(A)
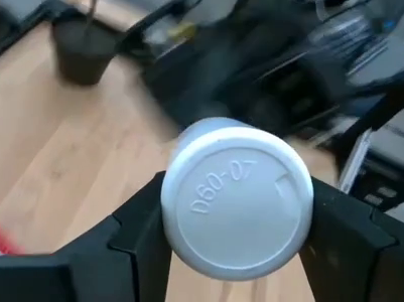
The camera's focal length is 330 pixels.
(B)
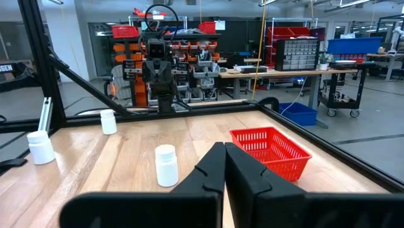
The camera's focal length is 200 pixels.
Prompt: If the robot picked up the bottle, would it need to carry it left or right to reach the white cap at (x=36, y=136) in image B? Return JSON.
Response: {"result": "left"}

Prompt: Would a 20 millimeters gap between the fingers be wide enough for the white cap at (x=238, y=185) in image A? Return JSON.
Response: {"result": false}

